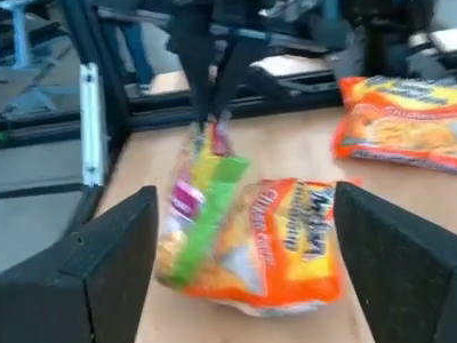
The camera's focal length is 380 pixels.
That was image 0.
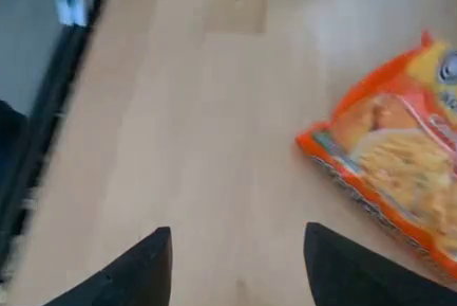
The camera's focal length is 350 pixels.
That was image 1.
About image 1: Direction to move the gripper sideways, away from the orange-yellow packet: left.
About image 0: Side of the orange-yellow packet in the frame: right.
